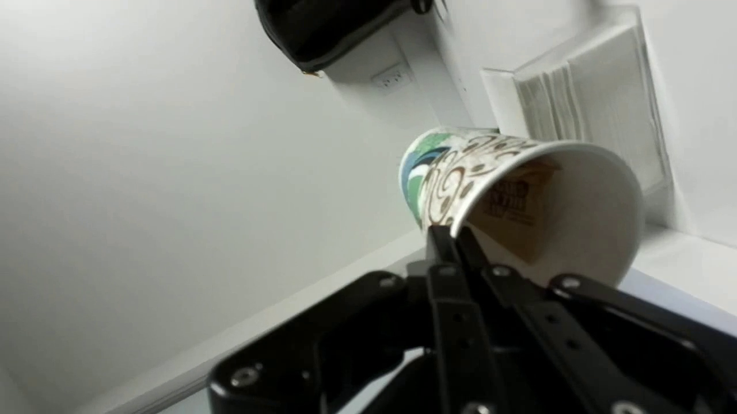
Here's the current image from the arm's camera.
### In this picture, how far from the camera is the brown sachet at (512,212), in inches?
9.0 inches.

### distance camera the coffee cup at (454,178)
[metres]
0.179 metres.

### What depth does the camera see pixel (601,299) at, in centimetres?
11.2 centimetres.

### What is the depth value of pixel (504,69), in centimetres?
54.9 centimetres.

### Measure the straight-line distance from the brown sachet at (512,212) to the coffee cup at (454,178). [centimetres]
6.6 centimetres.

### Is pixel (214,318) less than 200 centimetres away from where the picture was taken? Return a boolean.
True

